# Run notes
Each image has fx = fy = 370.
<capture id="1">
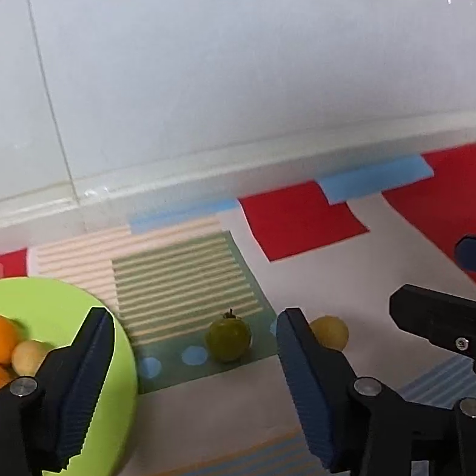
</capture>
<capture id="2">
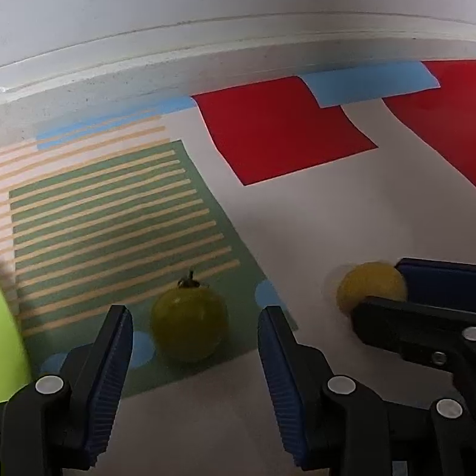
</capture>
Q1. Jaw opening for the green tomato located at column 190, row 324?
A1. about 30 mm

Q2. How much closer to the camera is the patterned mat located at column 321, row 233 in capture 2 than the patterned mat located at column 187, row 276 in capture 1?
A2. 118 mm

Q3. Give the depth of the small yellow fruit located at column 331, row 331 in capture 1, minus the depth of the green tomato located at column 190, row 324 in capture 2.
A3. 86 mm

